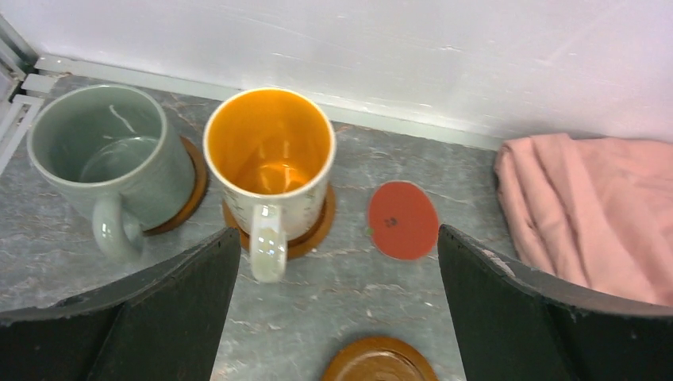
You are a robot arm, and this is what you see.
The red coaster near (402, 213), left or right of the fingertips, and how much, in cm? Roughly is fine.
right by 7 cm
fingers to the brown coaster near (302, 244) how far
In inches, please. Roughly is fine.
7 in
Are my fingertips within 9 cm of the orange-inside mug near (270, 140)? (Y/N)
N
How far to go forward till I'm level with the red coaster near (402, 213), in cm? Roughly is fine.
13 cm
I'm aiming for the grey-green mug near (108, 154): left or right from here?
left
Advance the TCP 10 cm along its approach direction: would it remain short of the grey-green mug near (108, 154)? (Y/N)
Y
